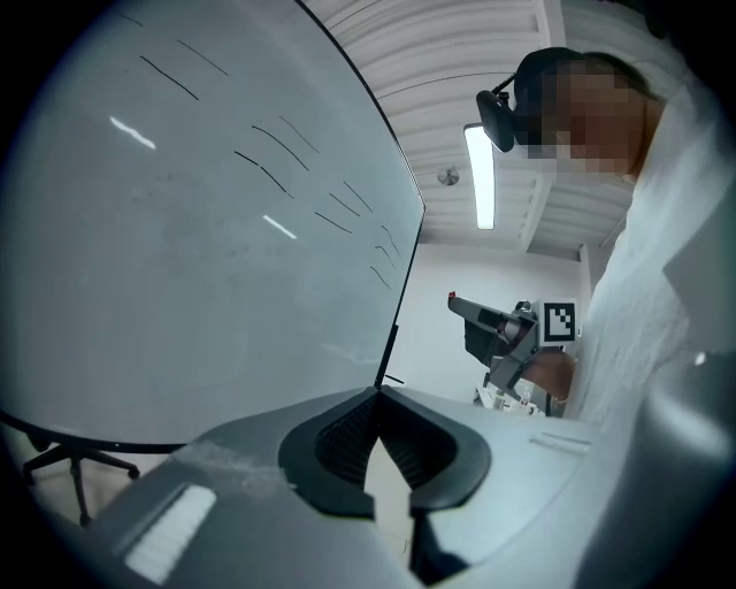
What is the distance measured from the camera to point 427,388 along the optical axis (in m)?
1.96

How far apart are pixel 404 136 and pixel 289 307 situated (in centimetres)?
196.8

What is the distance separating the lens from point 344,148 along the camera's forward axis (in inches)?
12.41

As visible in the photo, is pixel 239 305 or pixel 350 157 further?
pixel 350 157

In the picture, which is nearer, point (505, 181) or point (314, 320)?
point (314, 320)

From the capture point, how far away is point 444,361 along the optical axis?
6.529ft

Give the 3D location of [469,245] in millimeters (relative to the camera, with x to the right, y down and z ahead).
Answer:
(1503, -777, 2380)

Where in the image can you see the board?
(174,217)

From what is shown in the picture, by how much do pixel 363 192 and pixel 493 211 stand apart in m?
1.67

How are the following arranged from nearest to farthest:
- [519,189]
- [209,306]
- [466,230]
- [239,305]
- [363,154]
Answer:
1. [209,306]
2. [239,305]
3. [363,154]
4. [519,189]
5. [466,230]

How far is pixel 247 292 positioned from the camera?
0.747ft

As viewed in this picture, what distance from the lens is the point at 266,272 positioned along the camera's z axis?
0.25 m

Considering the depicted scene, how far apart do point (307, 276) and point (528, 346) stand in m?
0.37

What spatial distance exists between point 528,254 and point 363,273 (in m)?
2.77

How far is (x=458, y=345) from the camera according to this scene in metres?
1.99

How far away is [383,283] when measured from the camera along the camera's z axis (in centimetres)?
54.7

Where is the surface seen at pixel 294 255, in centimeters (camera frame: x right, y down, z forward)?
(-13.2, -7.1, 28.4)

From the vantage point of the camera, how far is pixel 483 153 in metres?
0.93
